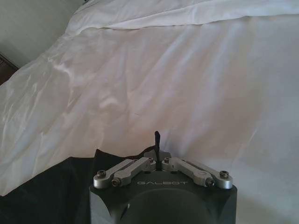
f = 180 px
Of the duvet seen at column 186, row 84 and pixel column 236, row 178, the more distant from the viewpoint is the duvet seen at column 186, row 84.
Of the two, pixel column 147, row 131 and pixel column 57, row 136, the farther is pixel column 57, row 136.
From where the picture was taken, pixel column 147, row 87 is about 317 millimeters away.
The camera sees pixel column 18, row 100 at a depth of 709 millimeters.
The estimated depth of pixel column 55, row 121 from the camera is 412 millimeters.
